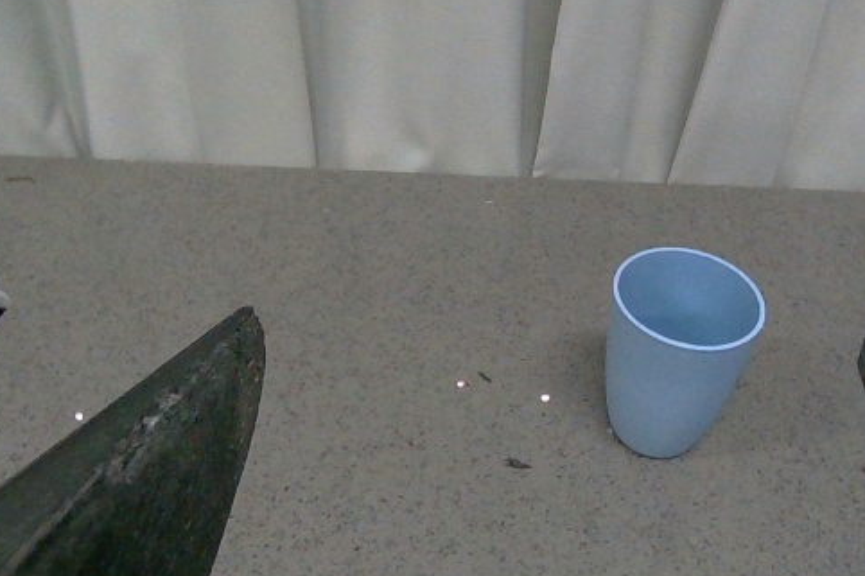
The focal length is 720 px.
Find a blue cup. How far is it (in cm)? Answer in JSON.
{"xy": [682, 347], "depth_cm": 33.7}
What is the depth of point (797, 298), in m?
0.538
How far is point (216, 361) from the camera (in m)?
0.084
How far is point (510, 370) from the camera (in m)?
0.459
